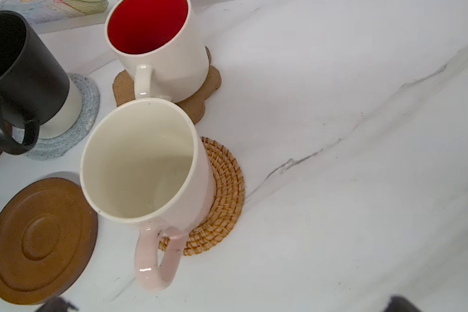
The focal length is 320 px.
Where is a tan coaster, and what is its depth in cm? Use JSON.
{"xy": [194, 104], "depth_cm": 34.3}
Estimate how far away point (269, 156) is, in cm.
30.8
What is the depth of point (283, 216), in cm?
28.2
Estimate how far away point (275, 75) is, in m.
0.347
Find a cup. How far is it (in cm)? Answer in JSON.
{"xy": [134, 24], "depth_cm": 33.0}
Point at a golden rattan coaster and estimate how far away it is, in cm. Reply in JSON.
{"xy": [207, 235], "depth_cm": 28.1}
